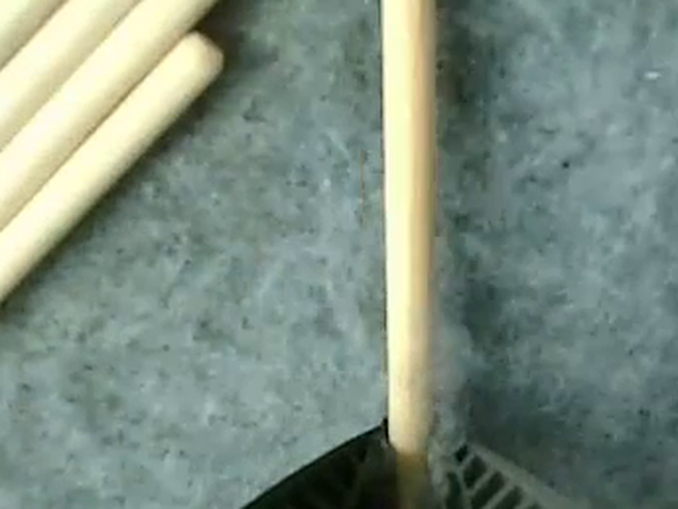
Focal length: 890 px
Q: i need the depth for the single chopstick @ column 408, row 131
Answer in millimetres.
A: 102 mm.
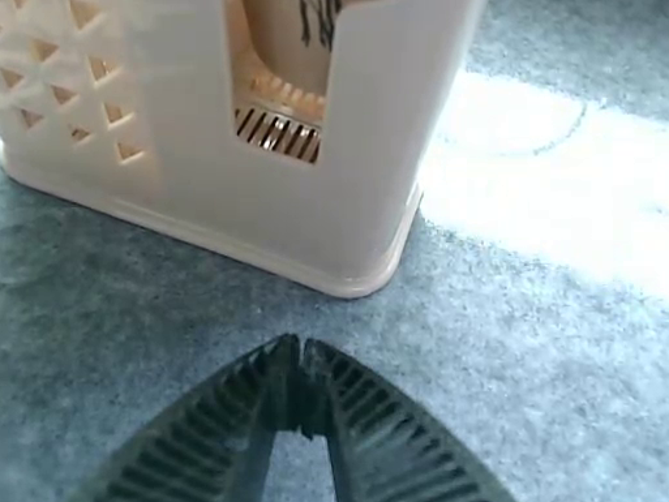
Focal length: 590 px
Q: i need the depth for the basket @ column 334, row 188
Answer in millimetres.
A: 147 mm.
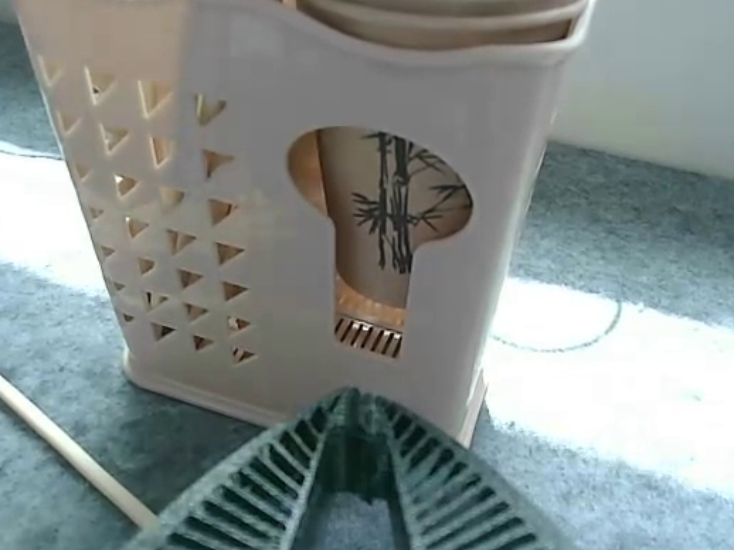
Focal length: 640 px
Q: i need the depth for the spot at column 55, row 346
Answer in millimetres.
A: 267 mm.
